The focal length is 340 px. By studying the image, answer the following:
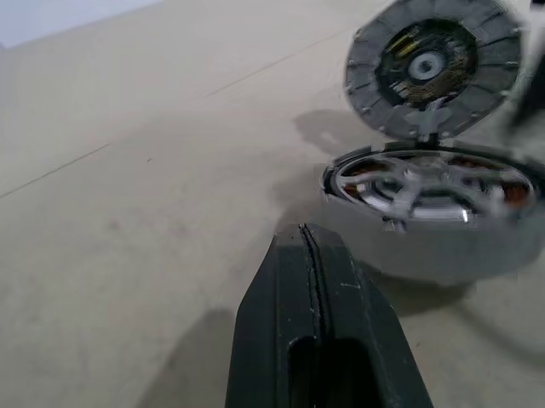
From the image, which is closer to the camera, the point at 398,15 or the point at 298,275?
the point at 298,275

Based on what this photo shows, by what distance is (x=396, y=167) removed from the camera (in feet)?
0.460

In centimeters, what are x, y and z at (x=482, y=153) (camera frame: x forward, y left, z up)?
(14.3, -9.0, 2.2)

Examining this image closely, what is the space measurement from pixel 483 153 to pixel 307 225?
0.335 feet

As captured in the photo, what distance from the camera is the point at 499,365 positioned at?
0.114m

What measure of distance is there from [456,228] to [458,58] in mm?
95

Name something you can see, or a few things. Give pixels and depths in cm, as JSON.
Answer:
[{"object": "rotor", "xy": [427, 183], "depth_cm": 12.4}, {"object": "lid", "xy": [437, 65], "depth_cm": 15.6}]

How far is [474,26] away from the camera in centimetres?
14.2

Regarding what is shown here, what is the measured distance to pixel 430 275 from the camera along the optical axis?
3.98 inches

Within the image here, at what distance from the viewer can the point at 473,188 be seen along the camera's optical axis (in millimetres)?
120

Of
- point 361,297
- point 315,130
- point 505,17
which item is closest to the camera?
point 361,297

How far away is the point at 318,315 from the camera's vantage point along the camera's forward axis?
0.060m

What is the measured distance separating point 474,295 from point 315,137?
5.61 inches

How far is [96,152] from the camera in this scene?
0.844ft

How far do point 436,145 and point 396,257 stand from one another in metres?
0.085

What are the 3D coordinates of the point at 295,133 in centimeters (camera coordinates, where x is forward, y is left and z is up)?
(24.1, -1.6, 5.1)

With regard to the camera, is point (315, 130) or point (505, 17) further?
point (315, 130)

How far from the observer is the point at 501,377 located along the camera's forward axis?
0.112 m
